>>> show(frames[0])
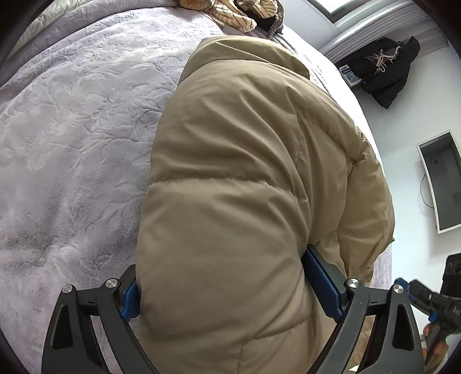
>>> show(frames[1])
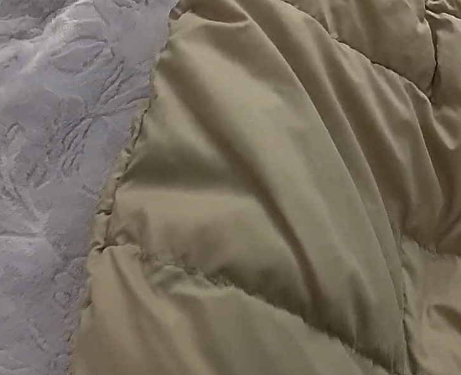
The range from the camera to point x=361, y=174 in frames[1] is 113 mm.
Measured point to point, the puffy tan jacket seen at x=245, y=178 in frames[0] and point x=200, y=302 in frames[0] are 59 mm apart.
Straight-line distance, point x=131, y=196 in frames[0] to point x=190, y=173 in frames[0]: 111 mm.
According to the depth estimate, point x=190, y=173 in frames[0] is 81 mm from the camera.
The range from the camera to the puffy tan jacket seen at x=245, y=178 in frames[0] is 81 mm.
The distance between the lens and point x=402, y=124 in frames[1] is 131 mm.
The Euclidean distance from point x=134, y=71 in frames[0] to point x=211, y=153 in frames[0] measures 212 mm.
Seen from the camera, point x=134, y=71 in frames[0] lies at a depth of 170 mm.
